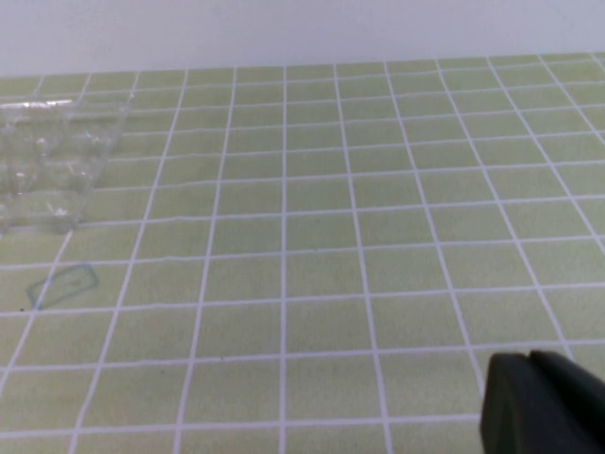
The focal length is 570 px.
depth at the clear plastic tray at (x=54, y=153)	47cm
